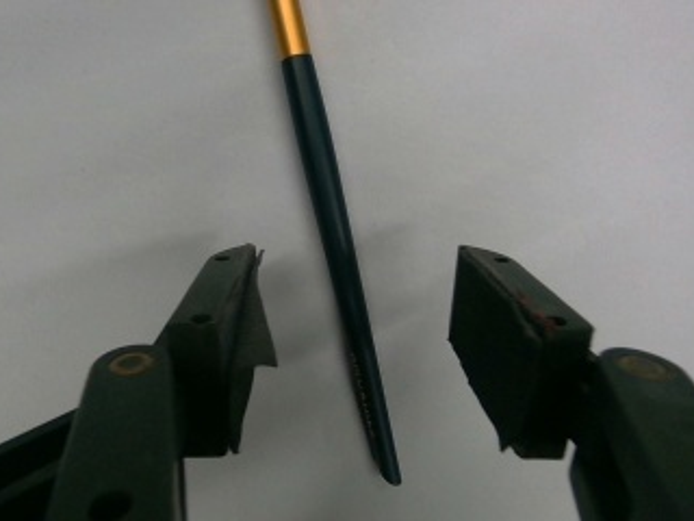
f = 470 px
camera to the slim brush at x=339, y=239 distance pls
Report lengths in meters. 0.114
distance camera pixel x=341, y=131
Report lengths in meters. 0.114
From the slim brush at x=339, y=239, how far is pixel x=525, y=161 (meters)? 0.052
